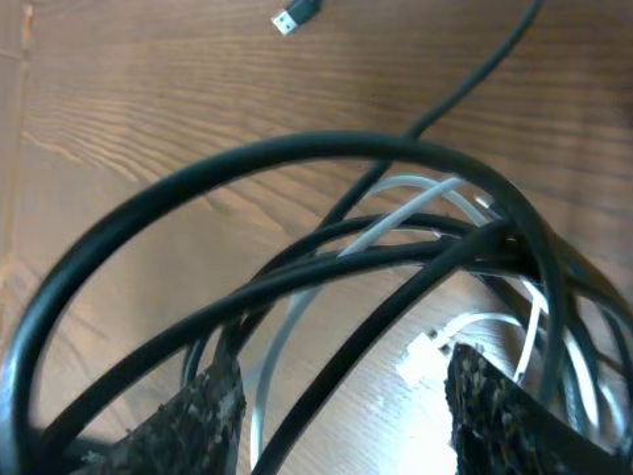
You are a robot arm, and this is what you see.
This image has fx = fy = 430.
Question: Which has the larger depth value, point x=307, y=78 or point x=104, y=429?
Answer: point x=104, y=429

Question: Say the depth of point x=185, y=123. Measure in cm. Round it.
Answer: about 39 centimeters

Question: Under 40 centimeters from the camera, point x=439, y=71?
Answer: yes

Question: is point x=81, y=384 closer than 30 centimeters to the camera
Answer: no

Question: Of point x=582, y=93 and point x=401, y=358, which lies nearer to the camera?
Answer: point x=582, y=93

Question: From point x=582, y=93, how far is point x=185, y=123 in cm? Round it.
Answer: about 32 centimeters

